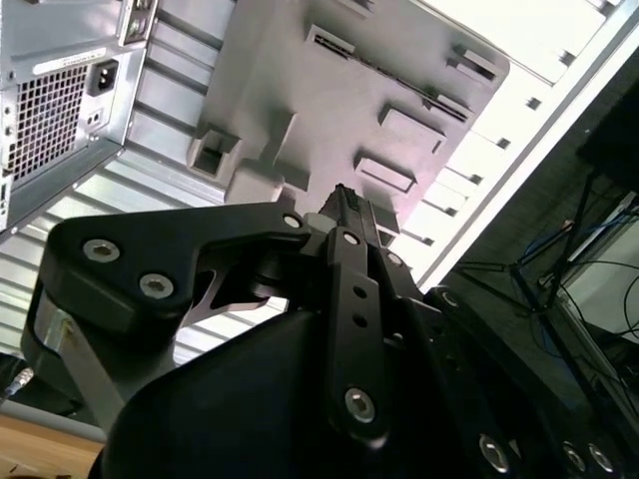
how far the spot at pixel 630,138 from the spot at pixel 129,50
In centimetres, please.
127.6
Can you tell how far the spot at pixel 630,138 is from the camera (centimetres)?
107.5
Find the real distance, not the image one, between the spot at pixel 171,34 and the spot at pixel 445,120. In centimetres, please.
23.9
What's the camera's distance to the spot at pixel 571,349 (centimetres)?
100.2
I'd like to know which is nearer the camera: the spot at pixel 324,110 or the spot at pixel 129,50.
spot at pixel 129,50
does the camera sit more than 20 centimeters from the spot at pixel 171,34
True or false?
true
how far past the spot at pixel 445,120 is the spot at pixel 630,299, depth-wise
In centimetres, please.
96.7
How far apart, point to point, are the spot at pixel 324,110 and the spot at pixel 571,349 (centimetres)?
100.5
